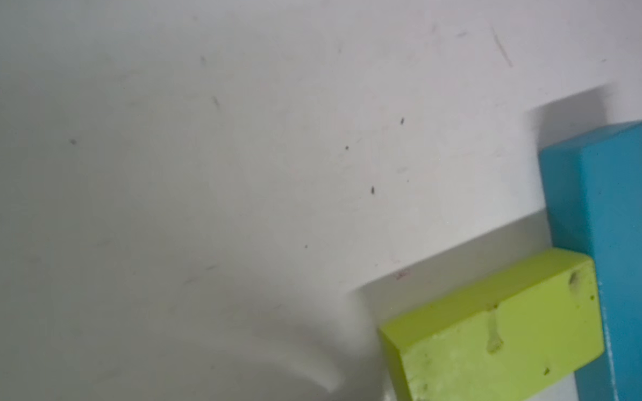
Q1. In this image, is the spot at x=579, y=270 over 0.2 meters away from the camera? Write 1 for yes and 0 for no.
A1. 0

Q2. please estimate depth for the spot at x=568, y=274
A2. Roughly 9.0 centimeters from the viewpoint.

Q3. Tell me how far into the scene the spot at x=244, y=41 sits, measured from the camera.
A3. Roughly 8.4 centimeters from the viewpoint.

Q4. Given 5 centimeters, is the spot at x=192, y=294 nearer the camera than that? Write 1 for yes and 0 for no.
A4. 0

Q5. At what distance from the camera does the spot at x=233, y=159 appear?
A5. It's 8.5 centimeters away.

